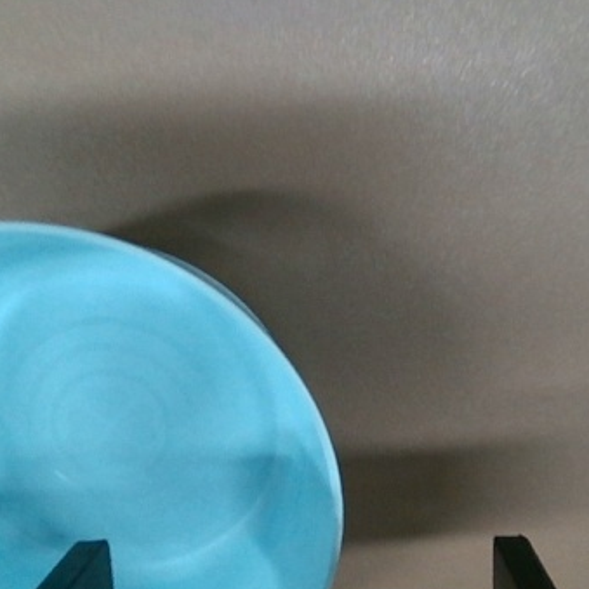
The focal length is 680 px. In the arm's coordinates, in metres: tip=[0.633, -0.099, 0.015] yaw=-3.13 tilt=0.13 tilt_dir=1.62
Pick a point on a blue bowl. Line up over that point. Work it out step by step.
Blue bowl: at (14, 391)
Spot straight below the gripper: (304, 556)
Offset right in the picture ≈ -0.077 m
Offset up in the picture ≈ 0.035 m
Picture right, in the arm's axes = (cos(yaw), sin(yaw)) = (cos(-3.13), sin(-3.13)) = (-1.000, -0.012)
Picture up, in the arm's axes = (-sin(yaw), cos(yaw)) = (0.012, -1.000)
Move = offset right × picture right + offset up × picture up = -0.077 × (-1.000, -0.012) + 0.035 × (0.012, -1.000) = (0.077, -0.034) m
Target = tip + move = (0.633, -0.099) + (0.077, -0.034) = (0.710, -0.133) m
Length of the move = √(0.077² + (-0.034)²) = 0.084 m
Lined up to begin with (within 0.02 m)? 0.084 ≥ 0.02, so no
